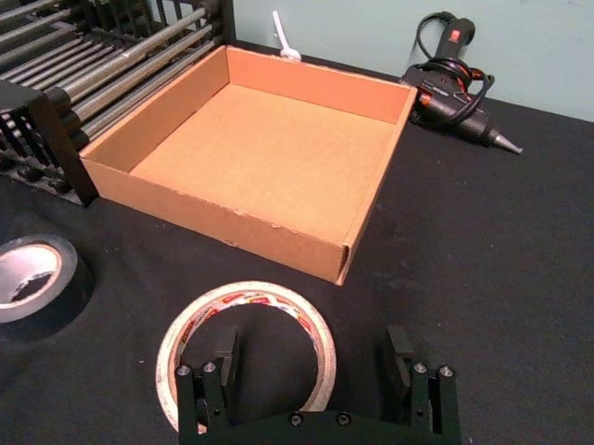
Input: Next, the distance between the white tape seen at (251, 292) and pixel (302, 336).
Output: 4.0 centimeters
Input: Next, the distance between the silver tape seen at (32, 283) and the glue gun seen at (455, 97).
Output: 35.5 centimeters
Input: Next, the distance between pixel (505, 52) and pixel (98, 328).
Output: 42.9 centimeters
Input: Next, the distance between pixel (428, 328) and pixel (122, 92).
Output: 27.3 centimeters
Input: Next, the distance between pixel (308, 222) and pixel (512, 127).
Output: 23.8 centimeters
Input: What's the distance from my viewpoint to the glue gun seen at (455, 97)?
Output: 32.4 centimeters
